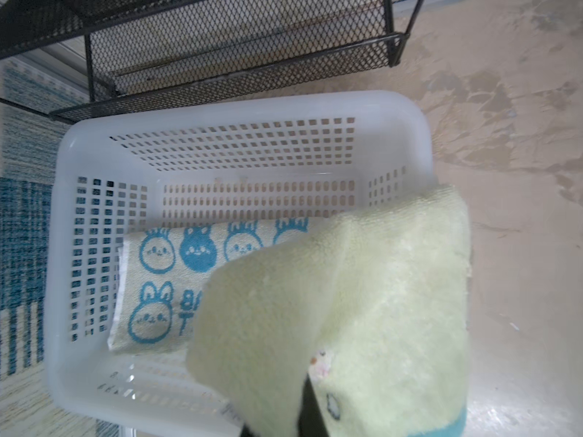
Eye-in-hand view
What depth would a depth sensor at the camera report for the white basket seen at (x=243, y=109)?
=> 20.4 cm
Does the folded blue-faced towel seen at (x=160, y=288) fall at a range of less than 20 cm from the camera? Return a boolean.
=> false
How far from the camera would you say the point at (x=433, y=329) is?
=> 13.7 cm
